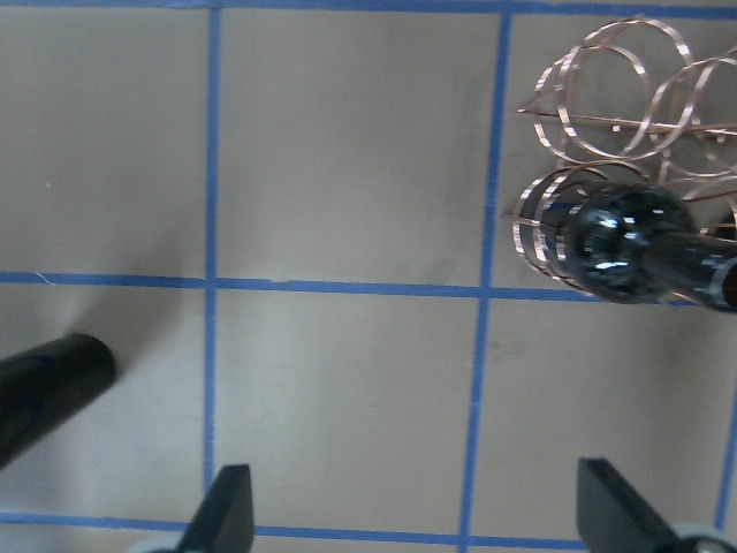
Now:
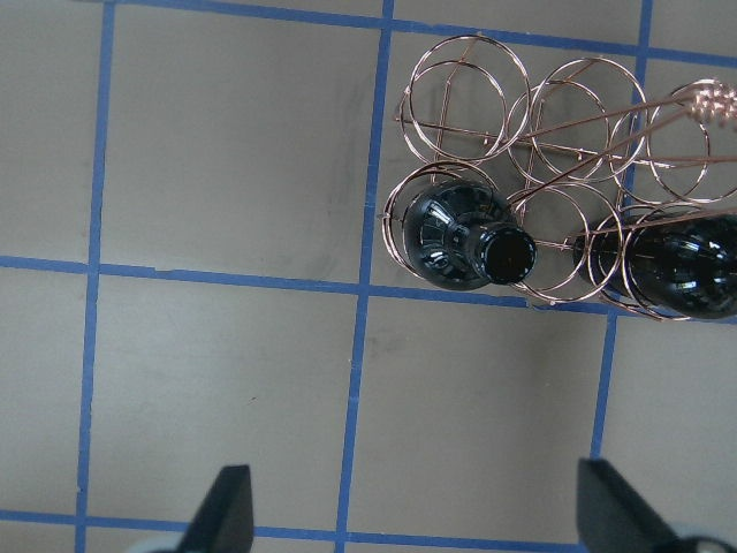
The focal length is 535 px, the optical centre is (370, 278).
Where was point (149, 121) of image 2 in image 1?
[258, 129]
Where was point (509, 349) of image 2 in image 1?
[640, 349]
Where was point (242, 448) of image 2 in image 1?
[362, 455]
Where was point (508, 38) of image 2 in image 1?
[639, 12]
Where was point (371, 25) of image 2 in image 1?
[490, 10]
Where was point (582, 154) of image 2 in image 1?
[725, 136]
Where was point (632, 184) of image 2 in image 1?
out of view
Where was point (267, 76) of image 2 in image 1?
[379, 73]
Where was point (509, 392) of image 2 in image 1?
[640, 393]
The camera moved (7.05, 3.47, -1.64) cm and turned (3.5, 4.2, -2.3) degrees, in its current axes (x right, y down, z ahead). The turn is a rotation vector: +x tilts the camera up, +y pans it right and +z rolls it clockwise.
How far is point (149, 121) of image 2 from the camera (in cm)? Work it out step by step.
Match in image 1: (258, 129)
Lens distortion: small
Without the rotation = (258, 129) rotated by (-3.5, -4.2, 2.3) degrees = (224, 156)
Shift in x = 224 - 149 = 75 px
Pixels from centre = 224 - 370 = -146 px
Depth = (focal length * move right - pixels from centre * move ahead) / shift = (535 * 7.05 - (-146) * (-1.64)) / 75 = (3771.75 - 239.44) / 75 = 3532.31 / 75 = 47.1 cm
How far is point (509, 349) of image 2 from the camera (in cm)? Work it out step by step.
Match in image 1: (640, 349)
Lens distortion: small
Without the rotation = (640, 349) rotated by (-3.5, -4.2, 2.3) degrees = (591, 389)
Shift in x = 591 - 509 = 82 px
Pixels from centre = 591 - 370 = 221 px
Depth = (focal length * move right - pixels from centre * move ahead) / shift = (535 * 7.05 - 221 * (-1.64)) / 82 = (3771.75 - (-362.44)) / 82 = 4134.19 / 82 = 50.4 cm
